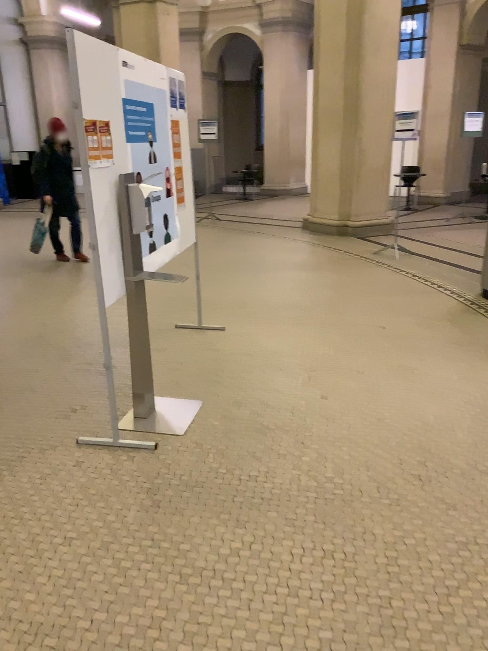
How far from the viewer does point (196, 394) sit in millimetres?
3352

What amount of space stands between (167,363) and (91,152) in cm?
173

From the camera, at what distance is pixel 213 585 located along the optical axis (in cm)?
191

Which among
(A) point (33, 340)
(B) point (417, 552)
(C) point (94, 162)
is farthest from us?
(A) point (33, 340)

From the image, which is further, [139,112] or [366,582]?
[139,112]

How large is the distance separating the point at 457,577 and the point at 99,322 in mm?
1818

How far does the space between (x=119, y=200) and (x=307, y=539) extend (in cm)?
177

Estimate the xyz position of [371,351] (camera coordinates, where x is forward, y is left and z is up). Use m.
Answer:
(3.93, -0.93, -0.24)

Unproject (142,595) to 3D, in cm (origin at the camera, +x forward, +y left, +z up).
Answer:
(188, 35, -96)

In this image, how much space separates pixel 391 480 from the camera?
2473 mm

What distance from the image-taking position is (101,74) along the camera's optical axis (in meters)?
2.43

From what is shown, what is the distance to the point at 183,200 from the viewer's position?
398 cm

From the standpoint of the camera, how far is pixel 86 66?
2.38 m

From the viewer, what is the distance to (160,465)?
262 cm

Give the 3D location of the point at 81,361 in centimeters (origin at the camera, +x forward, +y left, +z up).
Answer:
(388, 116, -31)

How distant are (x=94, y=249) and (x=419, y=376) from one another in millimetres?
2213

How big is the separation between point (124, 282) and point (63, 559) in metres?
1.33

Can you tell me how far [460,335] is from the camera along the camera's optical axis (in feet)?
13.9

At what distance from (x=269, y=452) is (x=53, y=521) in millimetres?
1050

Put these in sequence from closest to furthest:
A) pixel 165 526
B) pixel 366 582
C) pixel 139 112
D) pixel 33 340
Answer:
1. pixel 366 582
2. pixel 165 526
3. pixel 139 112
4. pixel 33 340

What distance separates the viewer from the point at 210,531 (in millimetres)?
2180

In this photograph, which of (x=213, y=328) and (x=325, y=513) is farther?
(x=213, y=328)

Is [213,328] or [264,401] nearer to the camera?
[264,401]
